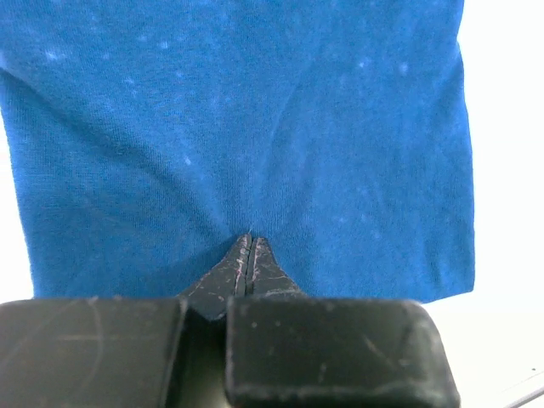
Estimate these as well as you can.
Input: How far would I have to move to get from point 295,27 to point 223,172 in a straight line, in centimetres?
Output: Roughly 6.9 cm.
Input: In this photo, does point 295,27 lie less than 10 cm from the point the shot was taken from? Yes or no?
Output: No.
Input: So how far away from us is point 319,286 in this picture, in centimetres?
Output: Close to 15.4 cm.
